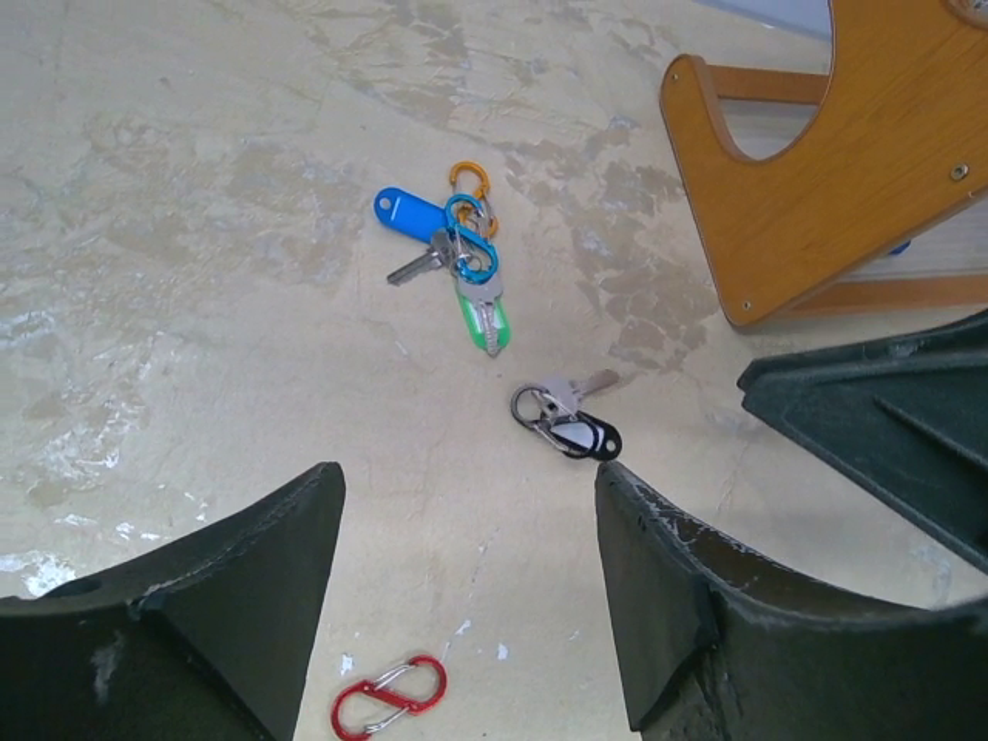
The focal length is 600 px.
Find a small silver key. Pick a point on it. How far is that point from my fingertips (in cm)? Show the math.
Where the fingertips would meet: pixel (468, 476), depth ~ 14.8 cm
Small silver key: pixel (437, 258), depth ~ 33.3 cm
Ahead = object depth - fingertip depth = 33.3 - 14.8 = 18.5 cm
Right of the fingertips ~ -2.7 cm
Down from the fingertips ~ -9.0 cm
Total distance = sqrt(ahead**2 + right**2 + down**2) = sqrt(18.5**2 + (-2.7)**2 + (-9.0)**2) = 20.7 cm
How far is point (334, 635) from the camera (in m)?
0.26
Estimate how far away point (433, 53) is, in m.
0.38
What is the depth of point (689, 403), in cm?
35.2
